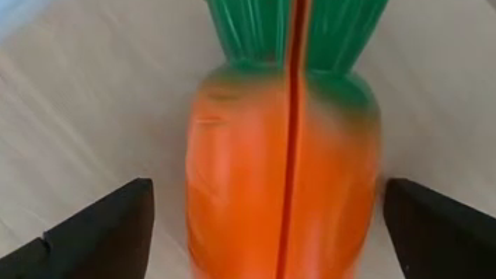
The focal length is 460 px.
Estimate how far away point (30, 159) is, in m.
0.12
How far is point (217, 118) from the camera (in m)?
0.09
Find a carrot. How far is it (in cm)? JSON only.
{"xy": [283, 124], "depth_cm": 8.5}
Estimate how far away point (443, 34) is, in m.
0.11
